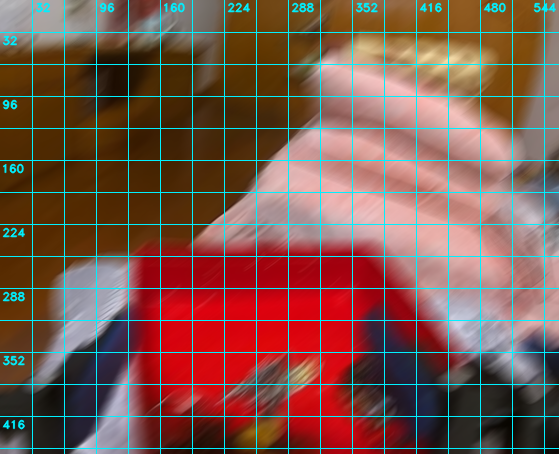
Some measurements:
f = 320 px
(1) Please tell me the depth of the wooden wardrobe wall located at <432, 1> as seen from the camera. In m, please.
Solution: 2.3 metres
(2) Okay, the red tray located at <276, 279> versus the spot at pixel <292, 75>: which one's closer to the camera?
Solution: the red tray located at <276, 279>
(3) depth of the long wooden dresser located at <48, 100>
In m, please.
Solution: 1.1 metres
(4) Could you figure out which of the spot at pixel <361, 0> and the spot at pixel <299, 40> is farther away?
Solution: the spot at pixel <299, 40>
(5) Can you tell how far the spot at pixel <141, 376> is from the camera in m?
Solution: 0.2 metres
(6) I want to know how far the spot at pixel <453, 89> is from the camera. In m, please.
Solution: 0.8 metres
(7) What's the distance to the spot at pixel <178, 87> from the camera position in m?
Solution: 2.2 metres
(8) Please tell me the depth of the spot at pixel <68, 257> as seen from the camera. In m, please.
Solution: 0.9 metres
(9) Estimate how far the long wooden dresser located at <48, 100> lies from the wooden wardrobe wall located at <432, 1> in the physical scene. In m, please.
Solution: 3.2 metres
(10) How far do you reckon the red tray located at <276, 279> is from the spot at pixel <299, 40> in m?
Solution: 3.5 metres
